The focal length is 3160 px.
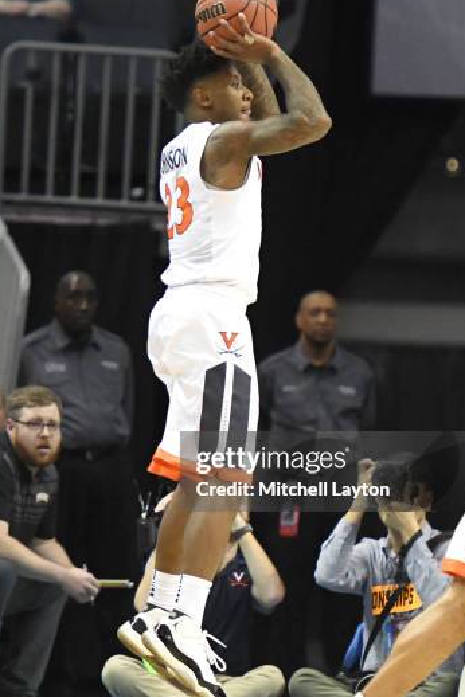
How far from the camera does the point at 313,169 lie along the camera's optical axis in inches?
832

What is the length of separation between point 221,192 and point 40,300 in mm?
8360

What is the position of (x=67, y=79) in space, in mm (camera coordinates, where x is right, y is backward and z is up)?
(-1046, -20088, 1708)

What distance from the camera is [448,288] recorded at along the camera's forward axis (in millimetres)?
23329

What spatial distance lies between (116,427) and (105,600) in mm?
1033

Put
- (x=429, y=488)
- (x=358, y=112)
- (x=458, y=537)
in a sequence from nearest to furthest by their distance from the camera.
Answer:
(x=458, y=537)
(x=429, y=488)
(x=358, y=112)

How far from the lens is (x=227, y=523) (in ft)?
37.1

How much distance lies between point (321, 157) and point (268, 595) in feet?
21.0

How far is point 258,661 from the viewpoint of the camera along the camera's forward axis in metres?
17.5

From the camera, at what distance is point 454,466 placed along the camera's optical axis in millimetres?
13990

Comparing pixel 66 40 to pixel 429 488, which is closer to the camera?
pixel 429 488

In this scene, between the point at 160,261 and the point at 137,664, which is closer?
the point at 137,664

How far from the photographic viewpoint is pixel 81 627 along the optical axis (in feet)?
60.3

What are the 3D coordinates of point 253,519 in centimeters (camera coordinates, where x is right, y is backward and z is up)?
(12, -1799, -97)

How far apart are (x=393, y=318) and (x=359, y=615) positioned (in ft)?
18.0

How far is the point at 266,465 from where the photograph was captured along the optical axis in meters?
13.2

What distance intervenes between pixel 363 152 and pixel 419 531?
8.07 metres

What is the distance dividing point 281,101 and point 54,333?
2.49m

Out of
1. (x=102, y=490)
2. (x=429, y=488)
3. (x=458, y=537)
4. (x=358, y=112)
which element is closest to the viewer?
(x=458, y=537)

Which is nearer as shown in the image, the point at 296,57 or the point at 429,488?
the point at 429,488

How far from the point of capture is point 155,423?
20.0m

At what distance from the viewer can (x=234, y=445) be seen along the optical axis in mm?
11261

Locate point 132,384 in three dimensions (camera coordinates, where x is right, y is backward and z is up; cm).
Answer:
(-59, -1857, -21)
